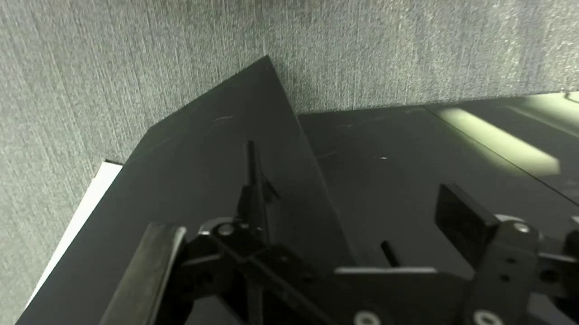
Roughly how far is the surface at (x=430, y=113) from the surface at (x=527, y=29) in the actual scene? Answer in centimeters. -> 37.7 centimeters.
Find the distance between the surface at (x=429, y=250) and the camera. Answer in centimeters. -> 33.1 centimeters.
What's the distance to the surface at (x=527, y=29) from the camera position? Answer in centimeters. -> 82.7 centimeters.
